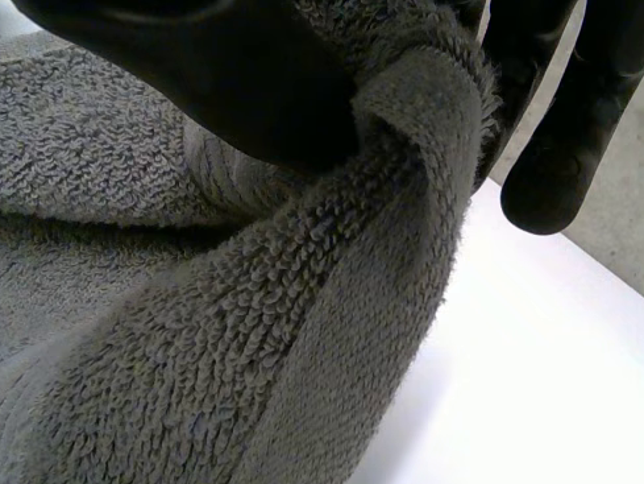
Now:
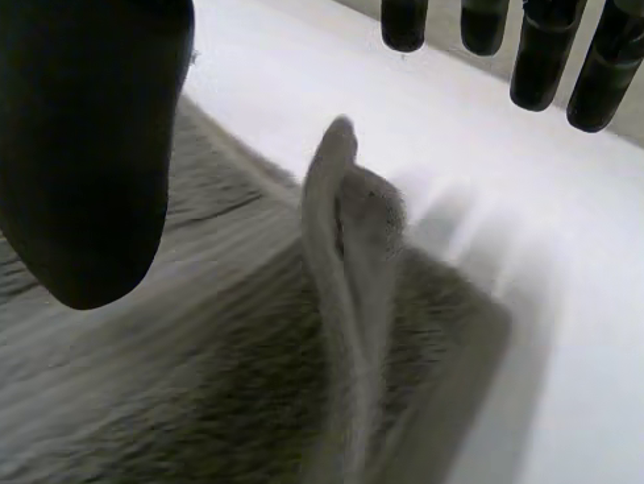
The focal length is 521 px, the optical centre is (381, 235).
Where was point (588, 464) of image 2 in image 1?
out of view
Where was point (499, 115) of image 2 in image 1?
[539, 264]
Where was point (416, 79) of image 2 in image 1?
[474, 221]
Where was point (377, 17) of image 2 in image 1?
hidden
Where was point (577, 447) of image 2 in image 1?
out of view
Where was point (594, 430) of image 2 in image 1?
out of view
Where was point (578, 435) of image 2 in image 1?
out of view
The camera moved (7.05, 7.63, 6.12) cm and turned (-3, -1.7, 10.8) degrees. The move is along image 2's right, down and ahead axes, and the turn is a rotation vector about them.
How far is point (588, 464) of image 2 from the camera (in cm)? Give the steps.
Same point in image 1: out of view, so can't triangulate
Depth ≈ 20.2 cm
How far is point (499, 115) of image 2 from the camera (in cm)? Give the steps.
Same point in image 1: (539, 264)
Lens distortion: small
With the camera's turn undone = (539, 264) rotated by (3, 1.7, -10.8) degrees = (556, 205)
Disparity in y = 205 - 115 = 90 px
Pixels from centre = 205 - 235 = -30 px
Depth = (focal length * move down - pixels from centre * move ahead) / disparity = (521 * 7.63 - (-30) * 6.12) / 90 = (3975.23 - (-183.6)) / 90 = 4158.83 / 90 = 46.2 cm
